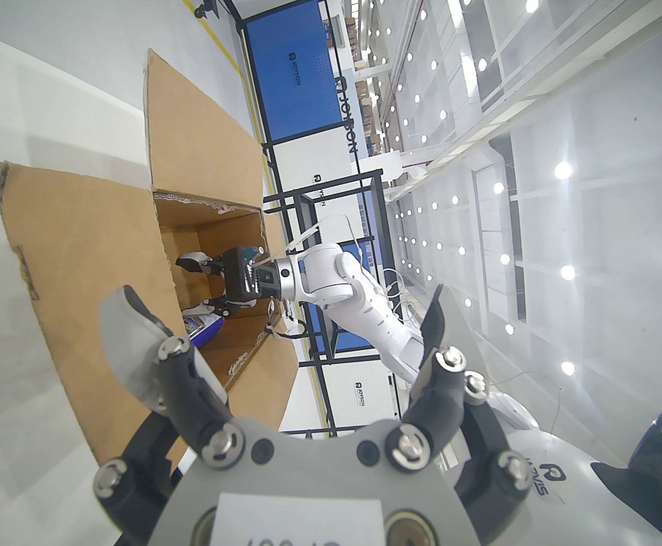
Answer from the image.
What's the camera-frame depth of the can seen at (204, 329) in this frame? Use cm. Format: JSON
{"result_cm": 40.7}
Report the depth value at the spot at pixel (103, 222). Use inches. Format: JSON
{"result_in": 6.3}
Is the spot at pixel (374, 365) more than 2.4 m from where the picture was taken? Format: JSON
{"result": true}
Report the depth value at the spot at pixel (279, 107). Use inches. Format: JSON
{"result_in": 118.1}
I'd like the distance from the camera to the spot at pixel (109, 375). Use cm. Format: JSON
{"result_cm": 14.6}
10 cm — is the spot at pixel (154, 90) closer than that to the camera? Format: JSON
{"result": false}
